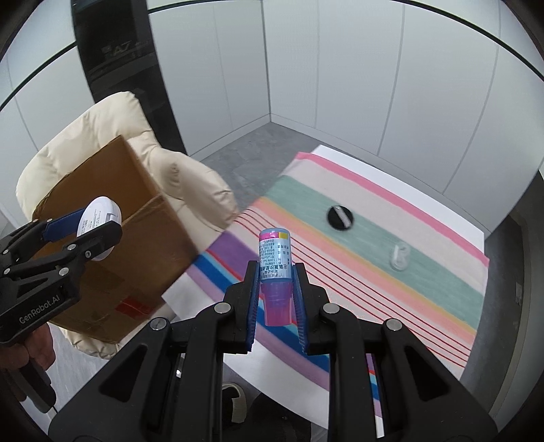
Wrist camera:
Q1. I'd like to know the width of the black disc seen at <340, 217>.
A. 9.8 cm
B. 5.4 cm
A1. B

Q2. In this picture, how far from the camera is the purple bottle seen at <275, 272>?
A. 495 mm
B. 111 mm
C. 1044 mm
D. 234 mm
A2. B

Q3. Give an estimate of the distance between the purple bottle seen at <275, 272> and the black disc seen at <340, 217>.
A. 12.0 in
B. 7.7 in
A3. A

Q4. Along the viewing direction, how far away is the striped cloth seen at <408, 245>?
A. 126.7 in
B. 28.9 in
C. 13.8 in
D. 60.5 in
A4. C

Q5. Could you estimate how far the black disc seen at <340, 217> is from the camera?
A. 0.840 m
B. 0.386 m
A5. B

